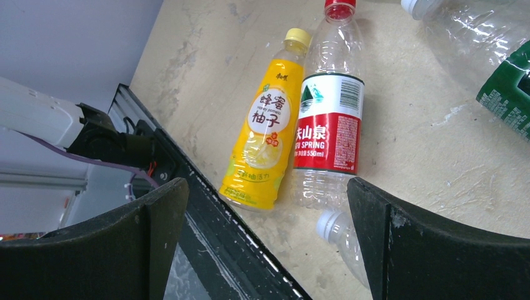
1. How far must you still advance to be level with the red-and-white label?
Around 8.6 cm
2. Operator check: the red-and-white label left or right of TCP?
Right
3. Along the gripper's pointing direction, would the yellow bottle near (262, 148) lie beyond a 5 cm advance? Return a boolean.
True
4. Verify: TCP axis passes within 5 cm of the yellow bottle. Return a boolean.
False
